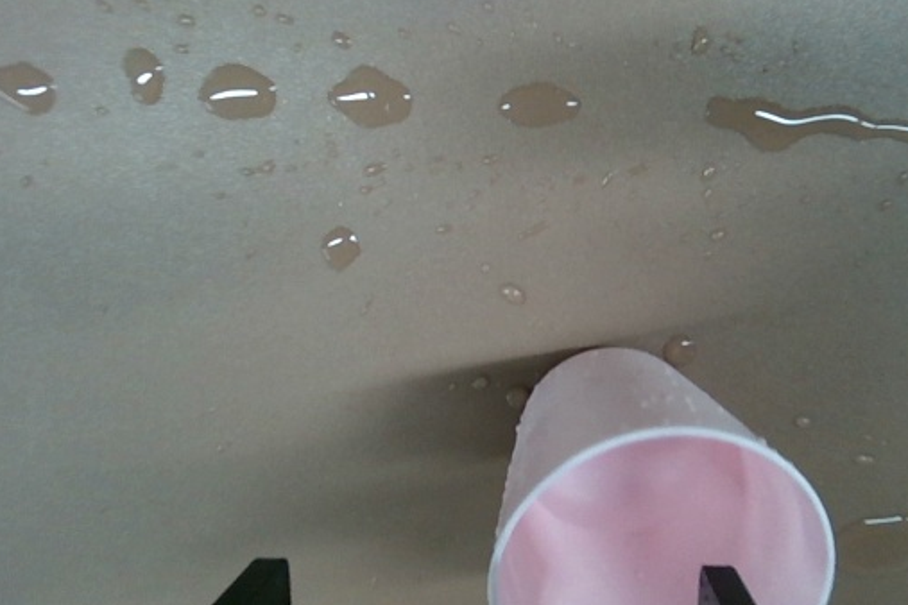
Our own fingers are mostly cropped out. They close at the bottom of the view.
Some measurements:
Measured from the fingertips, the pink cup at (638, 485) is 7.8 cm away.
